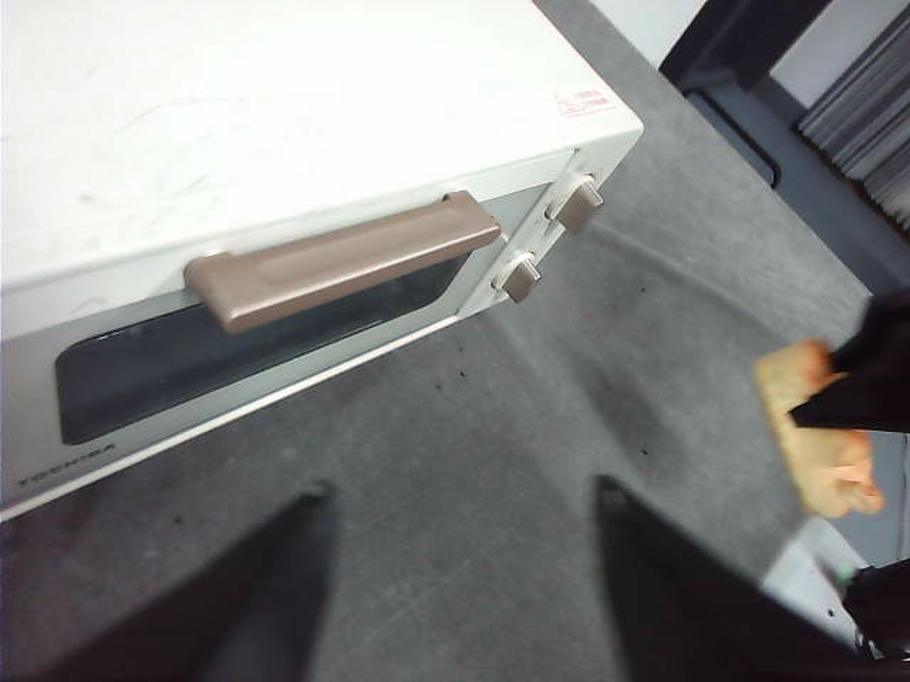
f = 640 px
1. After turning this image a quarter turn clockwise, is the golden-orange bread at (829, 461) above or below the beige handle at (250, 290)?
Below.
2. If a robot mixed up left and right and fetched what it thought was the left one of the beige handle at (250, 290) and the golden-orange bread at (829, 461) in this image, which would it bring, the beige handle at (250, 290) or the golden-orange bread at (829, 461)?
The golden-orange bread.
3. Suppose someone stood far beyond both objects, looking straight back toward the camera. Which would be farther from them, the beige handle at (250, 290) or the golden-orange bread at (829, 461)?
The beige handle.
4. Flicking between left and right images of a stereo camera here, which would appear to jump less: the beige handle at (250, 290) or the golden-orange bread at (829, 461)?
The golden-orange bread.
